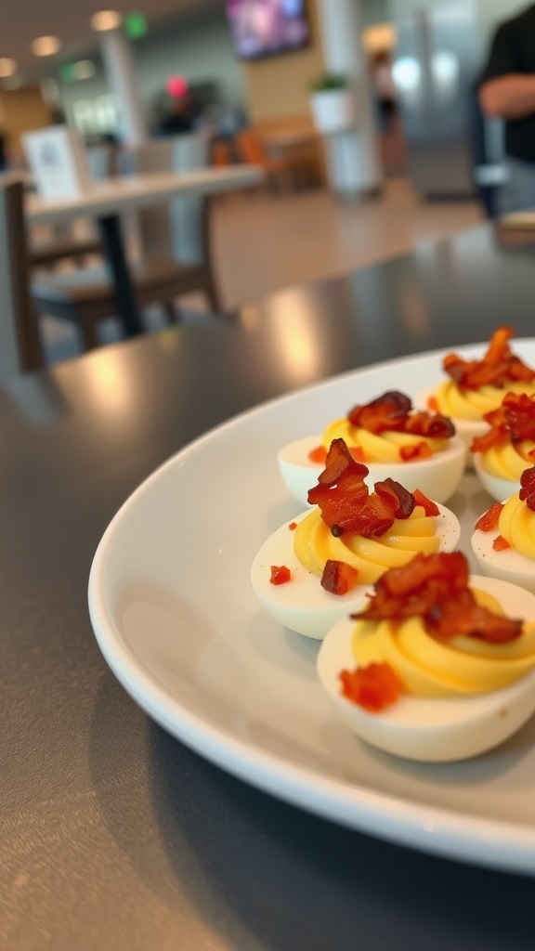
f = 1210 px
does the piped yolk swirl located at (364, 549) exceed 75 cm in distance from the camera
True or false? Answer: false
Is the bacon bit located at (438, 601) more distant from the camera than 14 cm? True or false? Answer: true
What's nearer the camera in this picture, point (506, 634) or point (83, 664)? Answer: point (506, 634)
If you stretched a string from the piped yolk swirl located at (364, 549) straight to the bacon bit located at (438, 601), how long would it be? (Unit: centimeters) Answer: approx. 4.8 cm
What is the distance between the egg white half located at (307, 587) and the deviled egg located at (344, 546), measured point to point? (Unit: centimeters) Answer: approx. 1.4 cm
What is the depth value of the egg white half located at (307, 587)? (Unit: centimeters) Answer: approx. 30.4 cm
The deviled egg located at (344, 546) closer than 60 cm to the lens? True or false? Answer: true
